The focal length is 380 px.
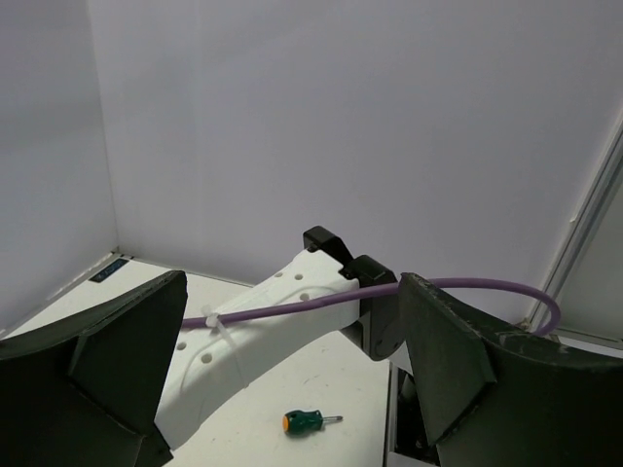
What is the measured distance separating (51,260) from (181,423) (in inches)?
29.02

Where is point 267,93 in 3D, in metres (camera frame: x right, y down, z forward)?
(-0.075, -0.292, 0.776)

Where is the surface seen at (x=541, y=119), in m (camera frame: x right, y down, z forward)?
(0.432, -0.215, 0.687)

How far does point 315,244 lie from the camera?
34.9 centimetres

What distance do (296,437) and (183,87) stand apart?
0.71m

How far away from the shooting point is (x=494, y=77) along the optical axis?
0.68 meters

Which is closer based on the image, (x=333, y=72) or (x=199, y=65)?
(x=333, y=72)

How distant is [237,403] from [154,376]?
555 mm

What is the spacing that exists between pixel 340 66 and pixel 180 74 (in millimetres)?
339

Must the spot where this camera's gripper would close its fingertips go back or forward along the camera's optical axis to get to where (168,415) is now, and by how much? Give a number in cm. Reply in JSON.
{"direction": "forward", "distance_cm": 9.1}

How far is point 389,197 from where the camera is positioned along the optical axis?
0.81m

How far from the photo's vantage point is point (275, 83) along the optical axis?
763 millimetres

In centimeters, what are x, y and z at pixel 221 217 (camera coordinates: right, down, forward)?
(-19.9, -4.8, 92.5)

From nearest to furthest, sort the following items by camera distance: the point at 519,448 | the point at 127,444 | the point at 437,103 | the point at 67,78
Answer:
1. the point at 519,448
2. the point at 127,444
3. the point at 437,103
4. the point at 67,78

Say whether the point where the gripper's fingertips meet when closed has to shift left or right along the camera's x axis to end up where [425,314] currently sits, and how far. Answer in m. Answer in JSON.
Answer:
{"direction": "right", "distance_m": 0.042}

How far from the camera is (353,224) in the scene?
0.85 metres

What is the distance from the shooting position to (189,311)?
0.82m

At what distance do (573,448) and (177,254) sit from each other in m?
1.01

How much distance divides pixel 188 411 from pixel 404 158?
2.131 feet

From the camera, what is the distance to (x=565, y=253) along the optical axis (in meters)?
0.77

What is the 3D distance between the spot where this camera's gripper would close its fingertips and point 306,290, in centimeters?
15.5

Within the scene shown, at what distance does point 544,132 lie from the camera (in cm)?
69.5

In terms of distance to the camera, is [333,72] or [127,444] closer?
[127,444]

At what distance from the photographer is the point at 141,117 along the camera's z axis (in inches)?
33.92

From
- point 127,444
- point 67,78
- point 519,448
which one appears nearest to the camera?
point 519,448

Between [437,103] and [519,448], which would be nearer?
[519,448]

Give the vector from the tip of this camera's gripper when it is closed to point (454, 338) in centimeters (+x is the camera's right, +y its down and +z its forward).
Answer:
(4.2, 0.8, -5.6)
